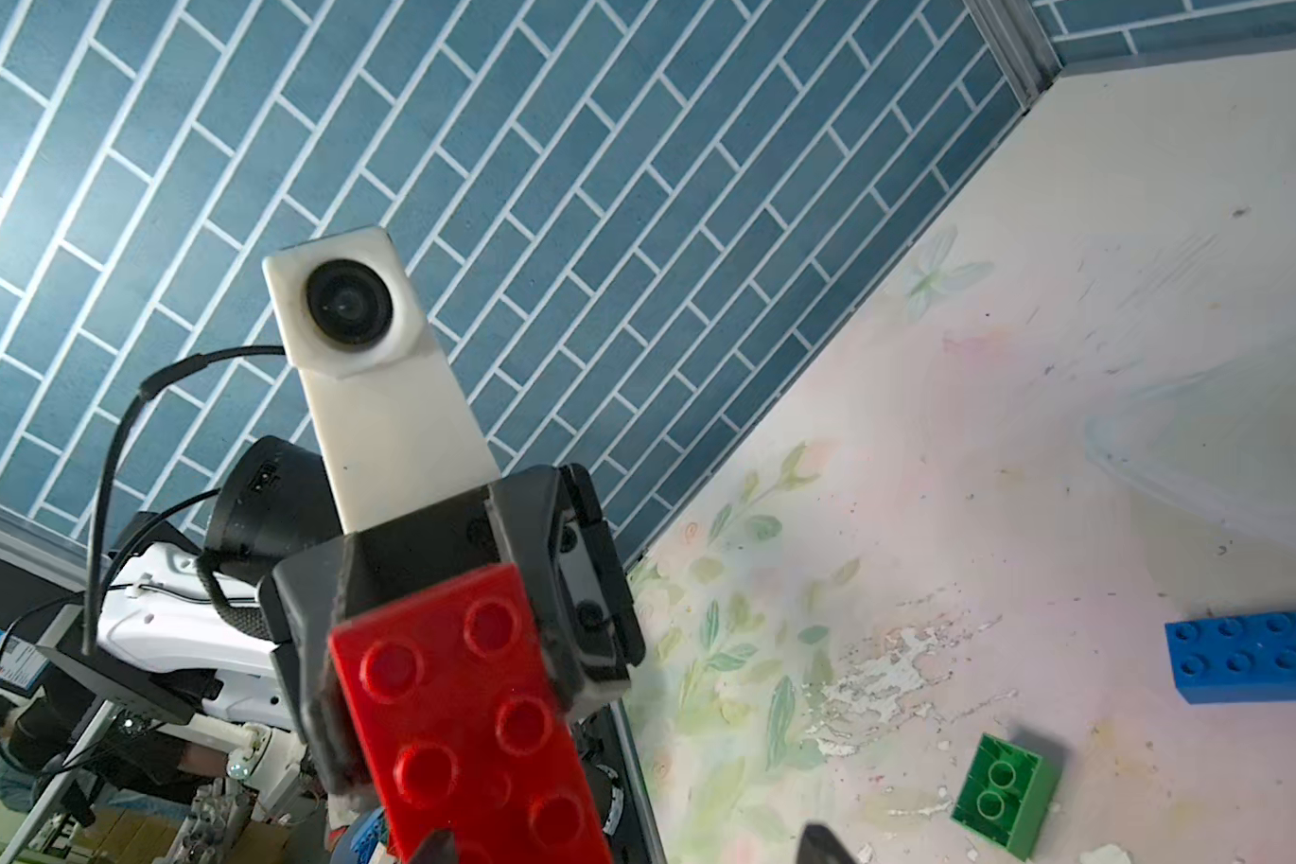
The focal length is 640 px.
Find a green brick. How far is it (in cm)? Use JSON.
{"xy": [1007, 789], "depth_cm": 33.9}
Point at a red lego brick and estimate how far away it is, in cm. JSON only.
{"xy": [471, 782], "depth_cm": 10.1}
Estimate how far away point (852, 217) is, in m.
0.706
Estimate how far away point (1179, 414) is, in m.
0.388
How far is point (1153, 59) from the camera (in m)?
0.558
